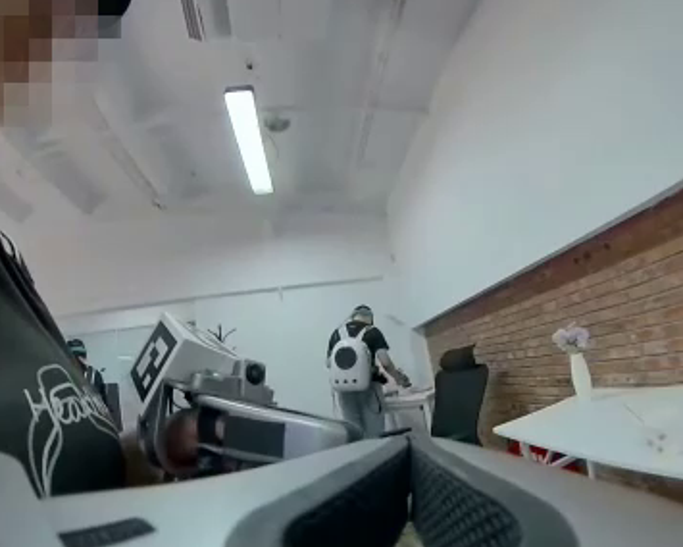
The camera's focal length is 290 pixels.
Looking at the surface at (435, 322) and the surface at (443, 424), the one further back is the surface at (435, 322).
The distance separating the surface at (549, 195) and the surface at (362, 320) is roughly 5.9 ft.
The surface at (399, 156) appears at a camera distance of 9.8 ft.
The z-distance from the camera to the surface at (362, 320) is 8.3 ft.
The distance between the camera and the surface at (424, 241) comes out to 8.8 ft.
In camera coordinates, the surface at (595, 237) has a depth of 3.2 ft.
The camera is separated from the surface at (549, 195) by 3.6 ft.
